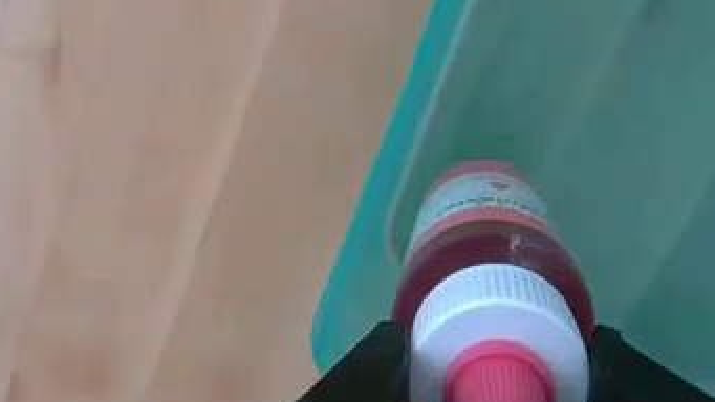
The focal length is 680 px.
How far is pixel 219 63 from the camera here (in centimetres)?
20.3

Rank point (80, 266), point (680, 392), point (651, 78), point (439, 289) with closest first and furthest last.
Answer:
point (680, 392)
point (439, 289)
point (651, 78)
point (80, 266)

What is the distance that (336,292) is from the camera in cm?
21.7

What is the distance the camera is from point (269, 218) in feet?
0.699

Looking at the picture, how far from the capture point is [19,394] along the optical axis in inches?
9.60

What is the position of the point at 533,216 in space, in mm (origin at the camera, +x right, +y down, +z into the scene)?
(32, 3, 119)

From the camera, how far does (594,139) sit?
193 millimetres

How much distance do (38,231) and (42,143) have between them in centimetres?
2.8

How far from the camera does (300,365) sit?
0.226 meters

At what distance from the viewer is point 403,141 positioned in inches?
7.90

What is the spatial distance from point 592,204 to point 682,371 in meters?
0.067

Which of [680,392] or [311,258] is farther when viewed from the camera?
[311,258]

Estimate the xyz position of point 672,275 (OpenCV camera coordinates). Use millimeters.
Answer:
(98, 23, 200)

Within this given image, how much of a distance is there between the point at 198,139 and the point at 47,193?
51 millimetres

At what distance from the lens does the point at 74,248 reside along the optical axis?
0.739 ft

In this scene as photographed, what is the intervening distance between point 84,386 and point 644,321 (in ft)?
0.615

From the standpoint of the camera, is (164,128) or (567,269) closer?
(567,269)

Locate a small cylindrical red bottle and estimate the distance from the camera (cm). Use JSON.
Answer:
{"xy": [485, 262], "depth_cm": 10.1}
